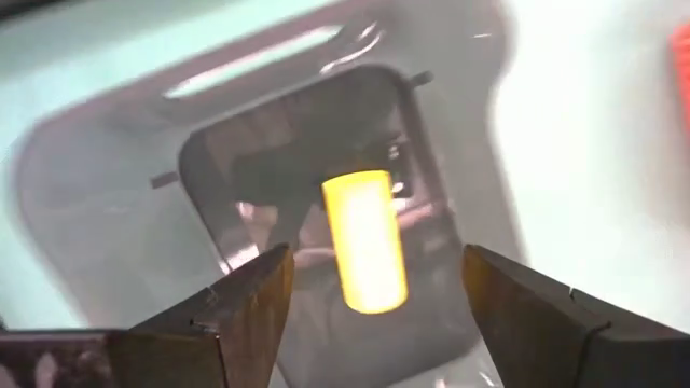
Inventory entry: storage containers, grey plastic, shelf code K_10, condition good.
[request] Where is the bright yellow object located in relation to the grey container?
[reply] The bright yellow object is inside the grey container.
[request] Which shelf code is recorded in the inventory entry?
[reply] K_10
[request] How far into the scene is the spot at pixel (39,213), counting from the camera? A rough figure will do. Write numbers in words.
[reply] Seventeen centimetres.
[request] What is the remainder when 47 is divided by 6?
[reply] The remainder is 5.
[request] Ranking the spot at pixel (346,345) and the spot at pixel (556,370) by distance from the camera, which comes out farther?
[reply] The spot at pixel (346,345).
[request] Could you tell me how far apart the spot at pixel (346,345) and the yellow block at pixel (367,239) really are? A rough figure will do. Write numbers in words.
[reply] Nine centimetres.
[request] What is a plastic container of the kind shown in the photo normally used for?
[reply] It is normally used for holding or storing items.
[request] Depth to the yellow block at pixel (367,239), please. A rough figure will do. Write numbers in words.
[reply] Fifteen centimetres.
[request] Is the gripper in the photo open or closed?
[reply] It is open.
